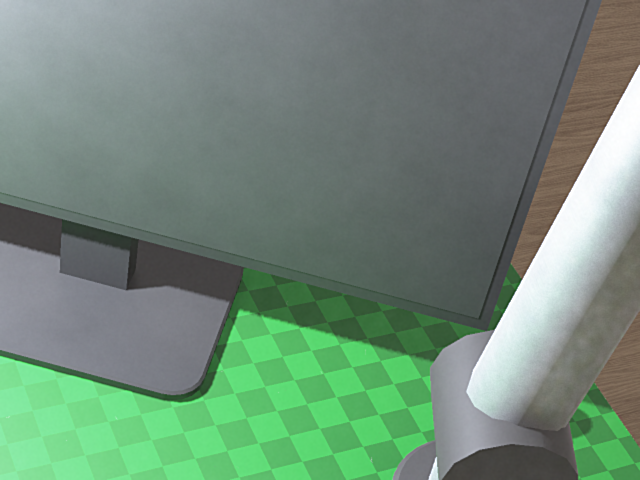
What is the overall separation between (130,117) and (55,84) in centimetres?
5.6

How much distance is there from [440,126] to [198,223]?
8.19 inches

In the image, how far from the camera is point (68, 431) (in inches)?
40.26

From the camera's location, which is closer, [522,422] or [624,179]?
[624,179]

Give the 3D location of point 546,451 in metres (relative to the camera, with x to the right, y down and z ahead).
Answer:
(0.141, 0.131, 0.878)

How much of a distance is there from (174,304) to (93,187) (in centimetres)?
12.8

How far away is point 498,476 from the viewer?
89.5cm

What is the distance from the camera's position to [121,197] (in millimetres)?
1042

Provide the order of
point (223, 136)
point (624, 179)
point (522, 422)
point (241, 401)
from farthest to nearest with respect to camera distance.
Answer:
1. point (241, 401)
2. point (223, 136)
3. point (522, 422)
4. point (624, 179)

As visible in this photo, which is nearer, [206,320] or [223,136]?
[223,136]

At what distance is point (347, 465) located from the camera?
3.413 feet

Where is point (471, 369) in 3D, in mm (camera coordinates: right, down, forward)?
(99, 85, 924)

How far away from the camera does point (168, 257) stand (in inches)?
45.44

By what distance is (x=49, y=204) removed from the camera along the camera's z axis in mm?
1062

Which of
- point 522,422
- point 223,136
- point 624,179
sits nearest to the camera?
point 624,179

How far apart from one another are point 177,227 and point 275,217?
79mm

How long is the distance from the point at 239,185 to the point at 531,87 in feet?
0.746

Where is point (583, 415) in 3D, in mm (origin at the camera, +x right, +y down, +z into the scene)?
(207, 138, 1113)

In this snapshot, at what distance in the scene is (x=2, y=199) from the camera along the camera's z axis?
106.9 cm

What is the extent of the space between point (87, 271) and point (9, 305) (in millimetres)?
67

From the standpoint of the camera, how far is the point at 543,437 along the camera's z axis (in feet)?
2.893

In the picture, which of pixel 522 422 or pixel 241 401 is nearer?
pixel 522 422

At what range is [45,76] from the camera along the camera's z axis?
983 millimetres
